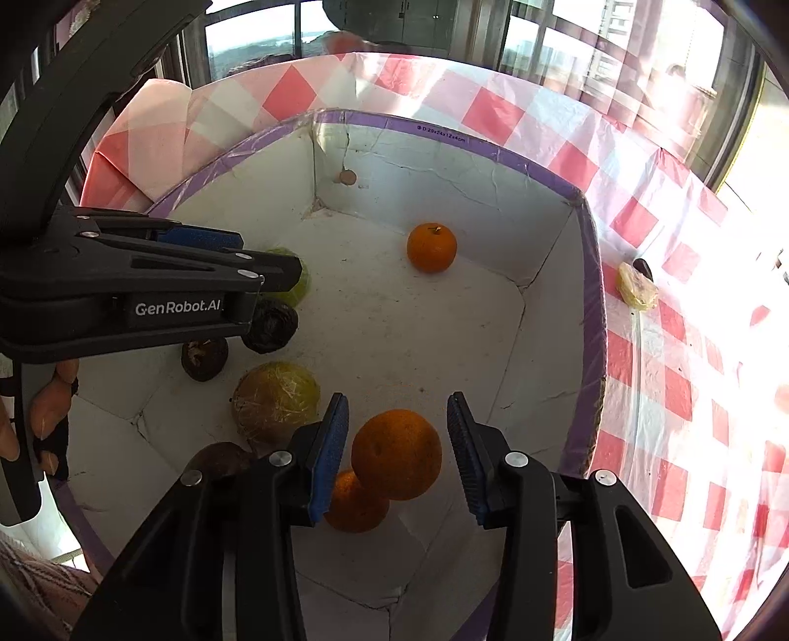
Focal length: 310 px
### If x-coordinates increased from the right edge toward the left edge, would the orange at (431, 248) have a lower x-coordinate than the dark fruit at (203, 359)?
yes

### Is it accurate to tell a viewer of this photo that the dark fruit at (203, 359) sits on the left side of the orange at (431, 248)?
yes

